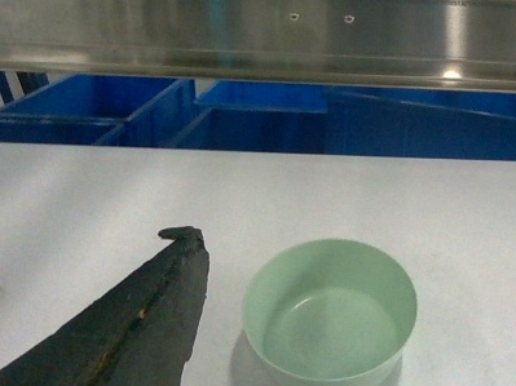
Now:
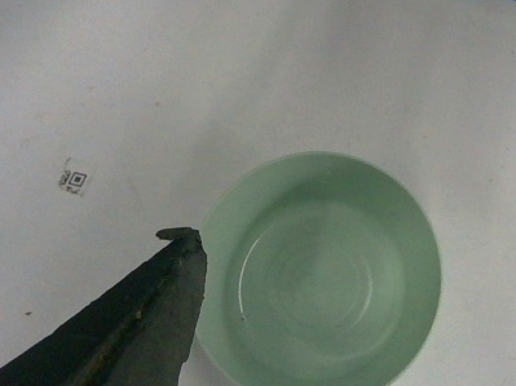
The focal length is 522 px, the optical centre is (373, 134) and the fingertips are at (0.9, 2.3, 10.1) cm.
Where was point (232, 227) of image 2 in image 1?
[267, 298]
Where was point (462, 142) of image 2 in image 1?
[406, 237]
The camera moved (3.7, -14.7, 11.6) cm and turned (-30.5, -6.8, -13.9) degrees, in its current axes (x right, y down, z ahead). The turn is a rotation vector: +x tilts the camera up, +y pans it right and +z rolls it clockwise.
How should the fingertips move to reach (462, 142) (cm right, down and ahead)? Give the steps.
In image 1: (406, 237)
Lens distortion: small
Corrected for the turn = (406, 237) rotated by (30.5, 6.8, 13.9) degrees = (480, -34)
Parallax in y = -34 - 142 = -176 px
Pixels from centre = -34 - 134 = -168 px
Depth = (focal length * move down - pixels from centre * move ahead) / parallax = (522 * (-14.7) - (-168) * 11.6) / (-176) = (-7673.4 - (-1948.8)) / (-176) = -5724.6 / (-176) = 32.5 cm
Right of the camera = (x - centre x) * depth / focal length = (462 - 373) * 32.5 / 522 = 5.5 cm
Down from the camera = (y - centre y) * depth / focal length = (142 - 134) * 32.5 / 522 = 0.5 cm
From the fingertips = (right, down, depth) - fingertips = (5.5, 0.5, 32.5) - (0.9, 2.3, 10.1) = (4.6, -1.8, 22.4) cm
Between the fingers? no
